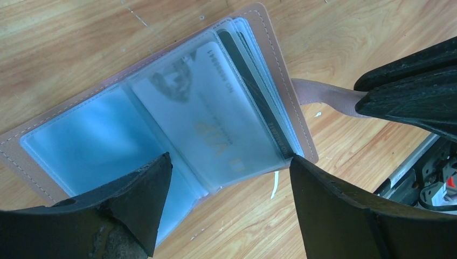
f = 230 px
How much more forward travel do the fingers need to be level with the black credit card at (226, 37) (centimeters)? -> 2.6 centimeters forward.
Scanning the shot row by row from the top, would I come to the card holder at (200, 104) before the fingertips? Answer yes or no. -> Yes.
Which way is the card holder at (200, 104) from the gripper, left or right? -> Hmm, left.
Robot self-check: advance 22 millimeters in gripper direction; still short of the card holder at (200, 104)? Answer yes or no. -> no
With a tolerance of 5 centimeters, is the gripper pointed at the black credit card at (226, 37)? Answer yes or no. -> no
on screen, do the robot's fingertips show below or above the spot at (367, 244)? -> The robot's fingertips appear above the spot at (367, 244) in the picture.
